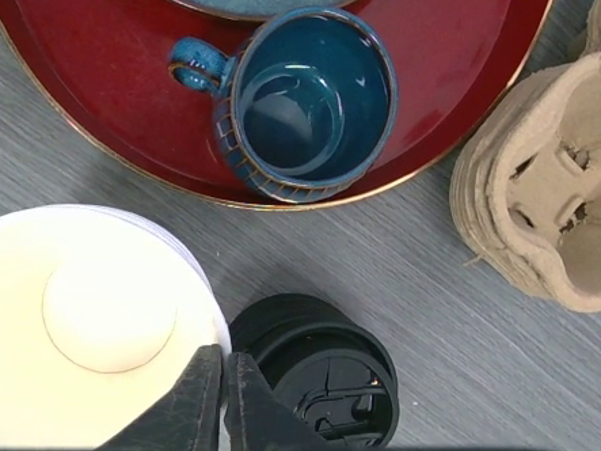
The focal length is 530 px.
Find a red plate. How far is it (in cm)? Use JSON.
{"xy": [94, 82], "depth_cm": 27.5}
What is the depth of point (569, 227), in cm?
29.1
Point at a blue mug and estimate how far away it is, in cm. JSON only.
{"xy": [311, 103], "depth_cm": 28.7}
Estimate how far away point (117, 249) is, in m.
0.175
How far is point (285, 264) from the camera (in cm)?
30.8
